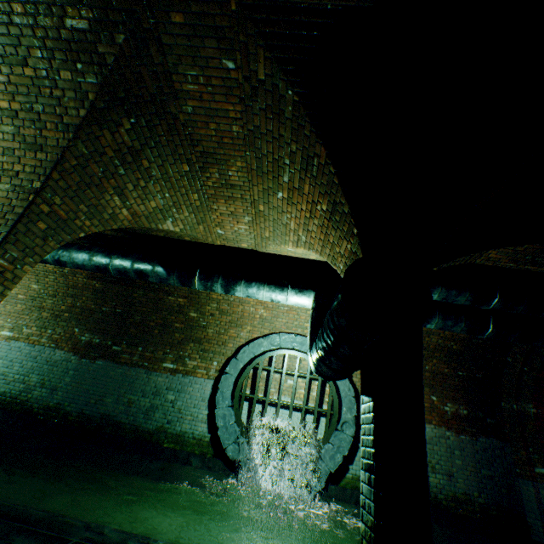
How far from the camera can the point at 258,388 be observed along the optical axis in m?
7.17

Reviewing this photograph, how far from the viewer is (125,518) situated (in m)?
4.06

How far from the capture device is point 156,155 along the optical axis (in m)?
4.07

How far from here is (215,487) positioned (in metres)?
5.70

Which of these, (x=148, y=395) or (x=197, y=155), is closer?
(x=197, y=155)

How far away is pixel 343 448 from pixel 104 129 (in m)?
7.56

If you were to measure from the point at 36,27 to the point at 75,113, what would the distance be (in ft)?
2.69

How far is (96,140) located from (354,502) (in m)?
8.26

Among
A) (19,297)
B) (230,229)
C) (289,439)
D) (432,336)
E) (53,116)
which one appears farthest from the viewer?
(19,297)

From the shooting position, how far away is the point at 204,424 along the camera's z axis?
6.78m

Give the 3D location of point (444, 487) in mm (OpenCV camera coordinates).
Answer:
(3878, 4855, 6129)

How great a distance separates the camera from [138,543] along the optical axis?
234 cm

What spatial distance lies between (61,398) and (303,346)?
648 cm

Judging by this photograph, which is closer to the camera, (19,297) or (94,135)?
(94,135)

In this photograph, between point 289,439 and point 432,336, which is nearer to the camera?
point 289,439

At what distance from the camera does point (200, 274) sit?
5.89 m

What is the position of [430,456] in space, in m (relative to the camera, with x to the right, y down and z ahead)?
(3.74, 4.34, 6.42)

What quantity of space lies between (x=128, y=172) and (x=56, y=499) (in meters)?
5.15

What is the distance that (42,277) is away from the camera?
26.9ft

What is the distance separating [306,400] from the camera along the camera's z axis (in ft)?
23.0

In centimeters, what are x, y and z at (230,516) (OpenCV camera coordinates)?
(-73, 430, 479)

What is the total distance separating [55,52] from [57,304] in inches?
290

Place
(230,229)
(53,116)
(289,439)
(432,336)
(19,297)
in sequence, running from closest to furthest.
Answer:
(53,116)
(230,229)
(289,439)
(432,336)
(19,297)
